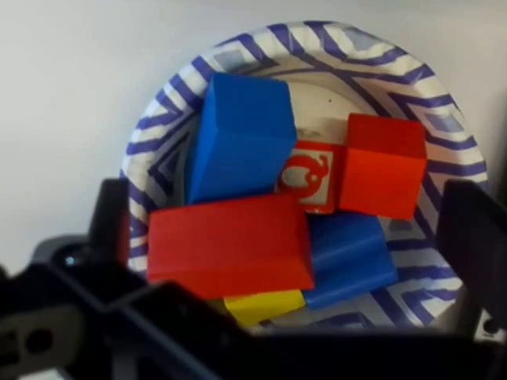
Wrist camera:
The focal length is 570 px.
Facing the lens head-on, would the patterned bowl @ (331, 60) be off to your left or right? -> left
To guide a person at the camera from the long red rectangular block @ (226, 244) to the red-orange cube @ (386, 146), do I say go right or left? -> right
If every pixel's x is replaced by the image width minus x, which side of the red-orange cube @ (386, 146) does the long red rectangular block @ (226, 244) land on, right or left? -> right
